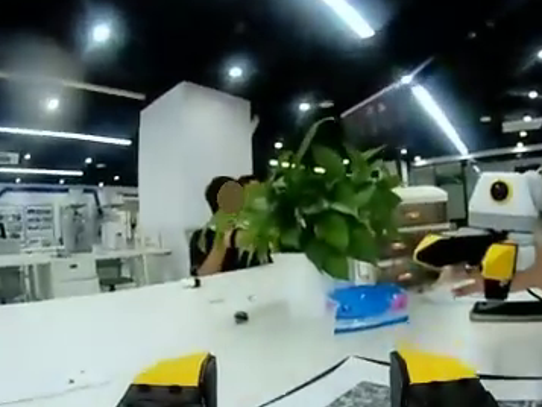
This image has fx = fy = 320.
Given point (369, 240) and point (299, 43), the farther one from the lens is point (299, 43).
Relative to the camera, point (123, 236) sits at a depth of 330 cm.
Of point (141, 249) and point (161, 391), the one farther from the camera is point (141, 249).
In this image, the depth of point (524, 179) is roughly 26 cm.
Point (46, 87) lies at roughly 312 cm from the camera.
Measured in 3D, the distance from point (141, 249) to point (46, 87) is 248 cm.
